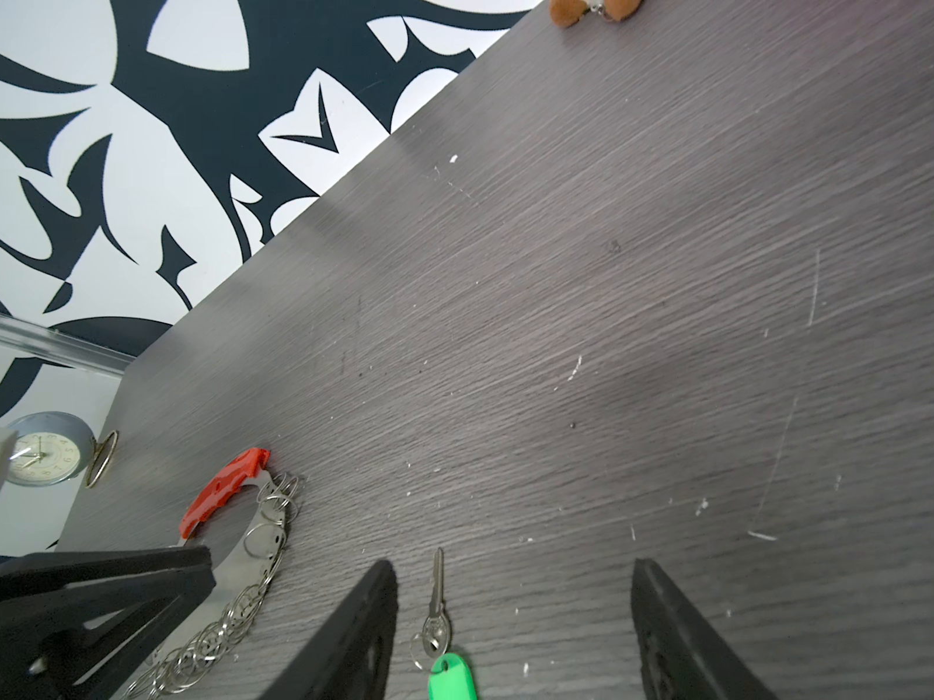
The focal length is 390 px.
- Sorting by position in the frame with the lowest in the image listed first, which of the red grip at <244, 468> or the green tag at <451, 679> comes first?
- The green tag
- Panning which way, left or right, would bring the red grip at <244, 468> through the centre of the view before it exits?
- Left
- Without any mirroring error, which side of the gripper does the red grip at <244, 468> show up on in the camera image, right or left?
- Left
